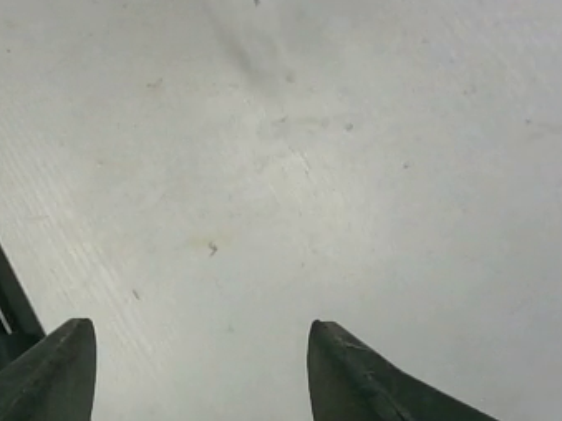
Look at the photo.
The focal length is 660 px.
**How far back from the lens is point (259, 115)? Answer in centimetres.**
Somewhere near 37.5 cm.

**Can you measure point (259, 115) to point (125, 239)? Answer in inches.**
About 4.1 in.

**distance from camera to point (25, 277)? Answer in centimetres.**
The depth is 36.2 cm.

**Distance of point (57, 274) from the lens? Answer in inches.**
Approximately 14.2 in.

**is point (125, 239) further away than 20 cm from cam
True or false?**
True.

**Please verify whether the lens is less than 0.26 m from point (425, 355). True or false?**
False.

